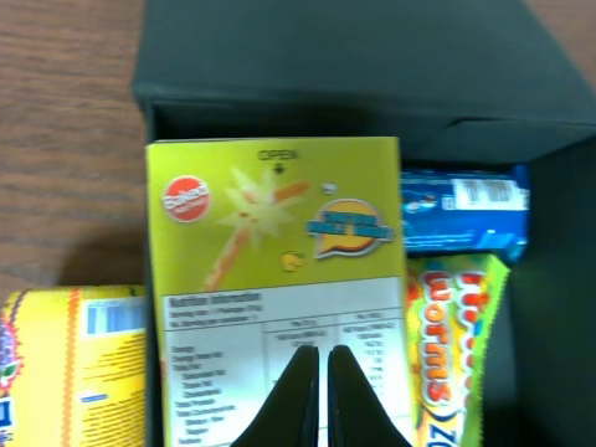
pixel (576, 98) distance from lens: 17.8 cm
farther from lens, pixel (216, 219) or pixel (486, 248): pixel (486, 248)
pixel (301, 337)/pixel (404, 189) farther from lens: pixel (404, 189)
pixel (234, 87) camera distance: 14.0 cm
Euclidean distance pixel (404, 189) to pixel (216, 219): 9.5 cm
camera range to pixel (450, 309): 19.1 cm
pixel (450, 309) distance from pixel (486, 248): 4.4 cm
